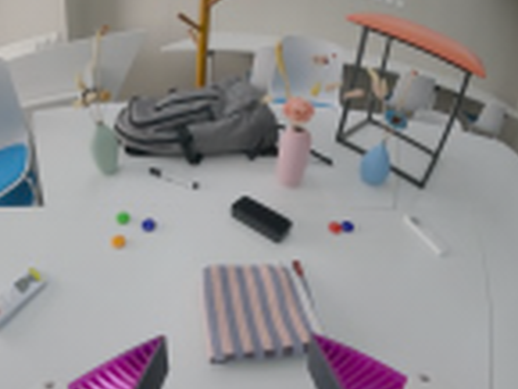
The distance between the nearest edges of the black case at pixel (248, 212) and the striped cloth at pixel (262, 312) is 77 mm.
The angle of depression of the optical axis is 38 degrees.
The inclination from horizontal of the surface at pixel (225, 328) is 6 degrees.
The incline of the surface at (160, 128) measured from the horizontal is 35 degrees.
